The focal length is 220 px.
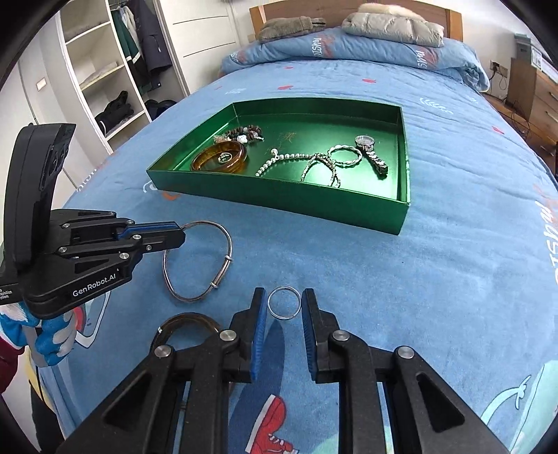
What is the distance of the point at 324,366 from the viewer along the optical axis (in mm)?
66

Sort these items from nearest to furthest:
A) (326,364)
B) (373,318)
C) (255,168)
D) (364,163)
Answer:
(326,364) < (373,318) < (364,163) < (255,168)

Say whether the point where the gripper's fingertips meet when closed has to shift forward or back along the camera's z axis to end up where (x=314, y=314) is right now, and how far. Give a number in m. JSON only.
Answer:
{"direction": "back", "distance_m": 0.035}

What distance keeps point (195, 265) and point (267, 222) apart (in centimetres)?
7.3

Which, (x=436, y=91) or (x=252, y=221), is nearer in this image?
(x=252, y=221)

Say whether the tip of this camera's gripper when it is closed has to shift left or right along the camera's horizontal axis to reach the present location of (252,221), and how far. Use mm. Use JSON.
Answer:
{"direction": "left", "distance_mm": 29}

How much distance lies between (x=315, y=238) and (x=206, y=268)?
0.092m

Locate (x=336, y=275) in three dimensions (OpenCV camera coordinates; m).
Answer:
(0.036, 0.026, 0.145)

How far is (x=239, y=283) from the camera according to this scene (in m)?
0.155

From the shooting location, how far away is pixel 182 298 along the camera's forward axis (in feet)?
0.512

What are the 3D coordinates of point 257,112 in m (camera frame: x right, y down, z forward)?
(-0.049, -0.229, 0.344)

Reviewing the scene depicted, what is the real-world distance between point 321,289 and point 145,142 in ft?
1.969

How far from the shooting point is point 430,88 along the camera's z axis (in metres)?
0.444

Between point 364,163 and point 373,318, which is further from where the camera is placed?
point 364,163

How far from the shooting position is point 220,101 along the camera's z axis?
50.0 centimetres

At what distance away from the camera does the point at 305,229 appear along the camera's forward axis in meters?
0.172

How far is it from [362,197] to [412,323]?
0.305 ft

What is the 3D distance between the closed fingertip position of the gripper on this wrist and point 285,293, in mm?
15

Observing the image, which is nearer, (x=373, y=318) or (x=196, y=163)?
(x=373, y=318)

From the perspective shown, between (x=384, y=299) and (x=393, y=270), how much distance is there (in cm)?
2.3

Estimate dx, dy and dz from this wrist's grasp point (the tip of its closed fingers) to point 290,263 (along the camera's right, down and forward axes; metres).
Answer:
(0.003, -0.018, 0.028)

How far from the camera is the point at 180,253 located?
0.609ft

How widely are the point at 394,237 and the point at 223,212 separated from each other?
156mm

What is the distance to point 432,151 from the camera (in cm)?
21.9

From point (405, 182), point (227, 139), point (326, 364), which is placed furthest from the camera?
point (227, 139)

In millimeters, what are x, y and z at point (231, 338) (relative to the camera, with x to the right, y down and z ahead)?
(-21, 38, 75)

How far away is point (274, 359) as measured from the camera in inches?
4.69
